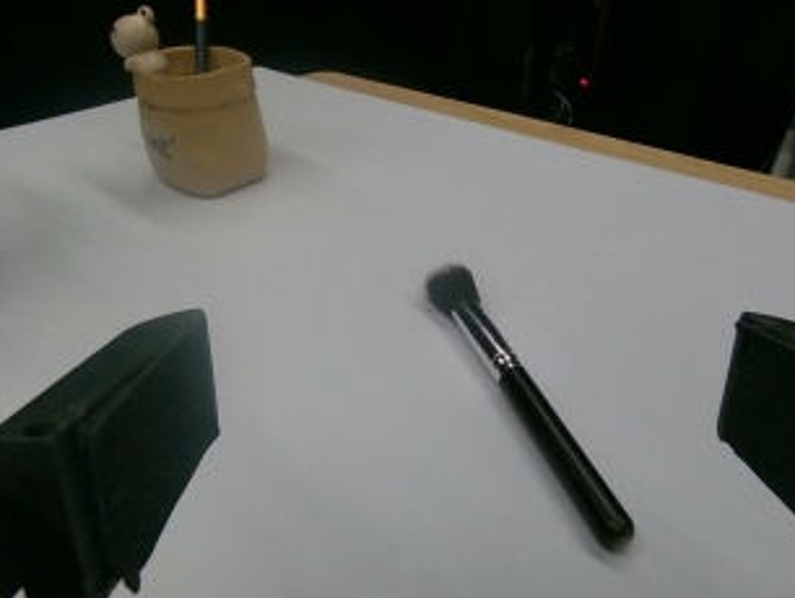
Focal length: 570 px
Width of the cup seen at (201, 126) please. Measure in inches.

I'd put it at 3.0 inches.

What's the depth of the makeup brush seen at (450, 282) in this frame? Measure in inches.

Roughly 10.1 inches from the viewpoint.

